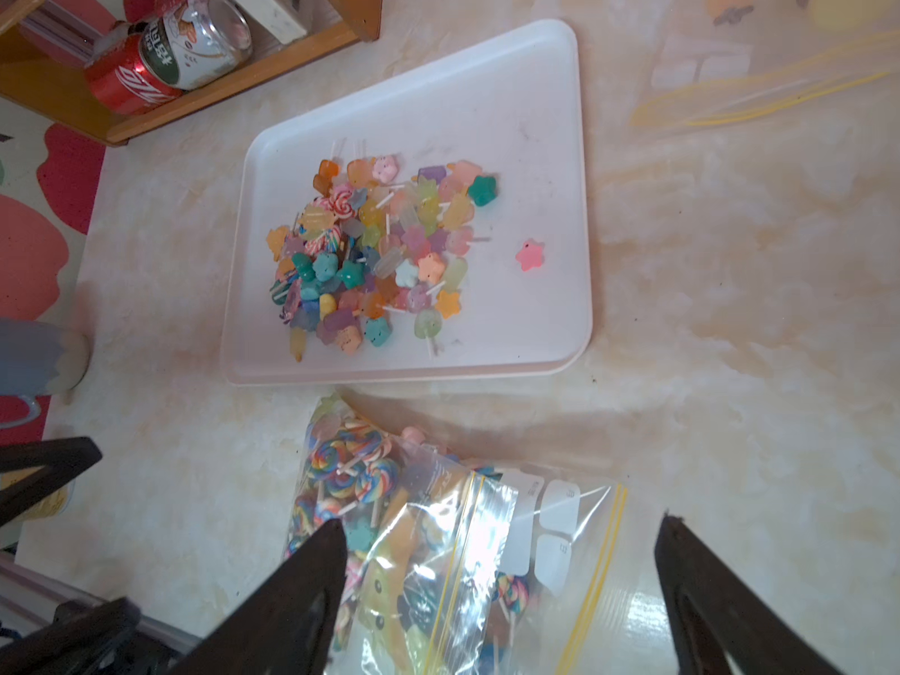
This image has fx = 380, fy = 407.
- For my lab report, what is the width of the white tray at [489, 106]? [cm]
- about 27.9 centimetres
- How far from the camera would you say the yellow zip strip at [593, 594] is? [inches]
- about 9.4 inches
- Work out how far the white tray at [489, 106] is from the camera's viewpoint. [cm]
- about 33.2 centimetres
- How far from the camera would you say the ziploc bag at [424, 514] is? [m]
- about 0.235 metres
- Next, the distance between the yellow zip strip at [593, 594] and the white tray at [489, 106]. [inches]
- about 14.0 inches
